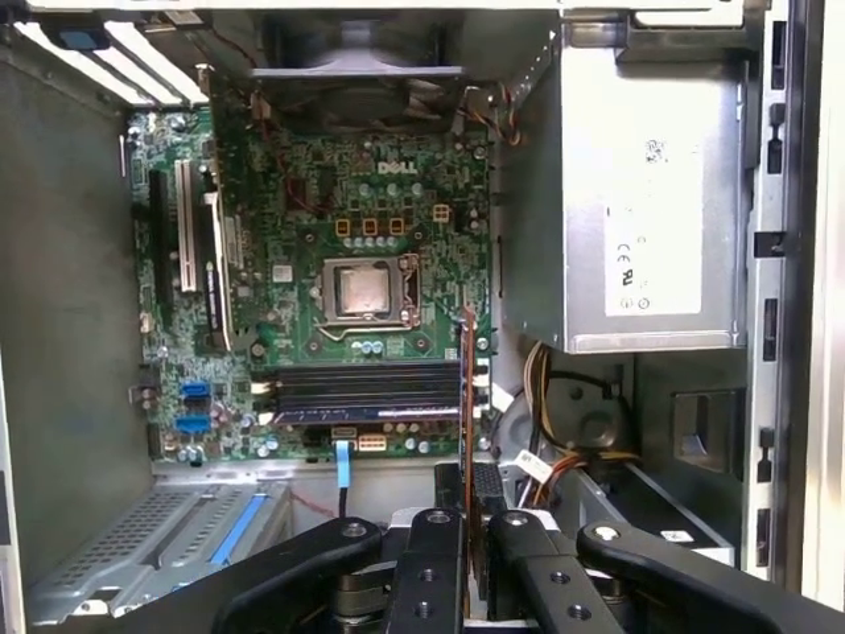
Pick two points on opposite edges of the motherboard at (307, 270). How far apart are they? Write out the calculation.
Real size ≈ 24.3 cm
Opposite edges: (139, 274), (489, 266)
Apparent size = √((489 − 139)² + (274 − 266)²) = 350 px
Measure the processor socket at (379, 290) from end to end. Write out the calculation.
Real size ≈ 6.7 cm
Opposite edges: (321, 290), (419, 290)
Apparent size = 419 − 321 = 98 px
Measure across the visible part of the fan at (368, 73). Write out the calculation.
Real size ≈ 8.6 cm
Opposite edges: (254, 73), (462, 73)
Apparent size = 462 − 254 = 208 px
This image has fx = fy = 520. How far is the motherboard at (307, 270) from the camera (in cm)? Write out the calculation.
Distance = focal length × real size ÷ apparent size = 520 × 24.3 ÷ 350 = 36.1 cm
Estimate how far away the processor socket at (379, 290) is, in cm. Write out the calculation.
Distance = focal length × real size ÷ apparent size = 520 × 6.7 ÷ 98 = 35.6 cm
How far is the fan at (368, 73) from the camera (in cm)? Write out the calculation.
Distance = focal length × real size ÷ apparent size = 520 × 8.6 ÷ 208 = 21.5 cm
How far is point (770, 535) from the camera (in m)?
0.23
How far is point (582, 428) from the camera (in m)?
0.39
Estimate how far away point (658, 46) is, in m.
0.21
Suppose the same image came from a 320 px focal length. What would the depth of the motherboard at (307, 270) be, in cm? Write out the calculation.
Distance = focal length × real size ÷ apparent size = 320 × 24.3 ÷ 350 = 22.2 cm
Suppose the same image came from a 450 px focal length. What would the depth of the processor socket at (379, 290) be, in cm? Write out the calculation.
Distance = focal length × real size ÷ apparent size = 450 × 6.7 ÷ 98 = 30.8 cm
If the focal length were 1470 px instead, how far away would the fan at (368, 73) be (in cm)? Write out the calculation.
Distance = focal length × real size ÷ apparent size = 1470 × 8.6 ÷ 208 = 60.8 cm
